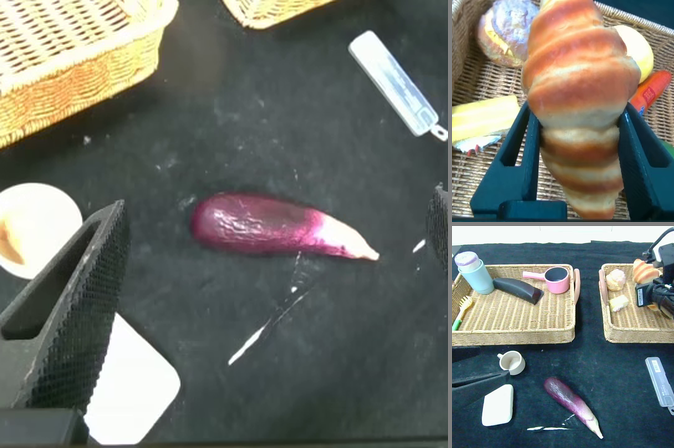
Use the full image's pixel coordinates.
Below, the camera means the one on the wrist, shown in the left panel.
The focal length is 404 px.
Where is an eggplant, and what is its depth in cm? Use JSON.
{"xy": [279, 227], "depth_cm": 30.6}
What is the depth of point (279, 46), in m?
0.398
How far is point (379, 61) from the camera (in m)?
0.433
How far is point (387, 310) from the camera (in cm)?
36.3
